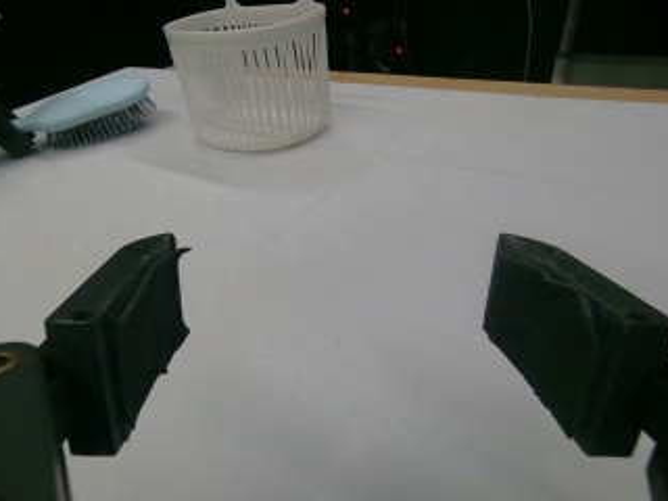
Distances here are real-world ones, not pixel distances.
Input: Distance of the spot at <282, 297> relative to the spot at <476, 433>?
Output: 10.5 centimeters.
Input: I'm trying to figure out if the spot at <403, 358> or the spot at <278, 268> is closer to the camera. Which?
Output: The spot at <403, 358>.
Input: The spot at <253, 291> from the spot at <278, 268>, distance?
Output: 2.1 centimeters.
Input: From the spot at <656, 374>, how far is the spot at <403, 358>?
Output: 11.9 centimeters.
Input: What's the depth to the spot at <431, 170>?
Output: 31.6 centimeters.
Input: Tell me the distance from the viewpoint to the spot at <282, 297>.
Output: 22.2 centimeters.
